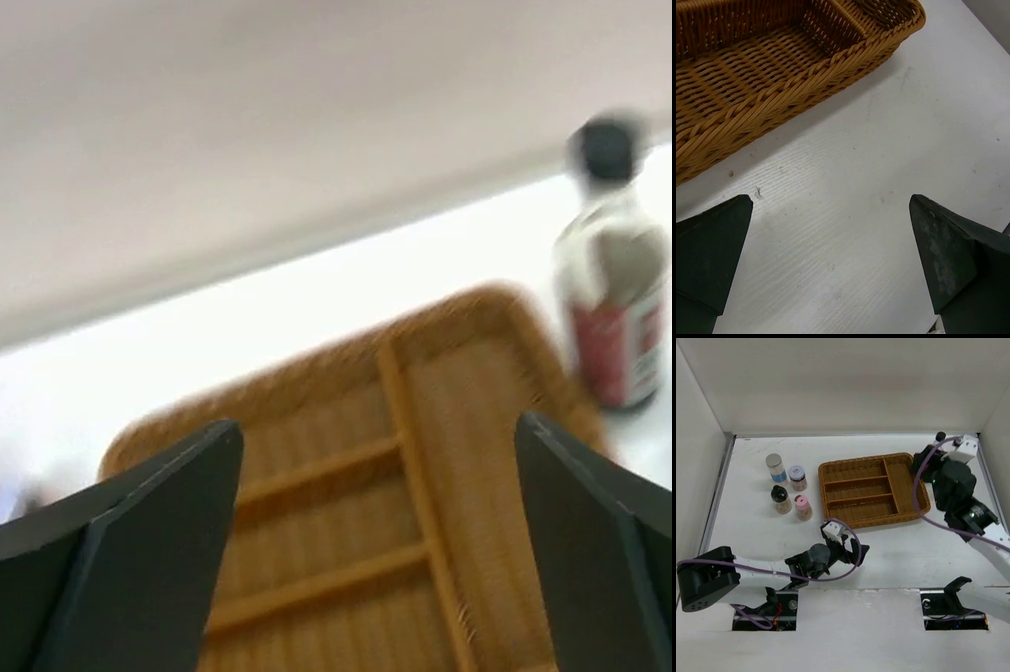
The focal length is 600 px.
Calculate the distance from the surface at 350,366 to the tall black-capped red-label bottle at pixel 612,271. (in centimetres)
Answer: 25.0
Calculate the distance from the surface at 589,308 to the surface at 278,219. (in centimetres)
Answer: 42.1
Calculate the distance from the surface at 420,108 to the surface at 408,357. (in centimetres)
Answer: 24.2
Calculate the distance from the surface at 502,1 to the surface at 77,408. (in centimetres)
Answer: 58.7
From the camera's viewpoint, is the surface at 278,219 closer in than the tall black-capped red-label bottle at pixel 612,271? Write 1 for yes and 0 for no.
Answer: 0
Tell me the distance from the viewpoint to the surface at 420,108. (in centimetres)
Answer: 56.7
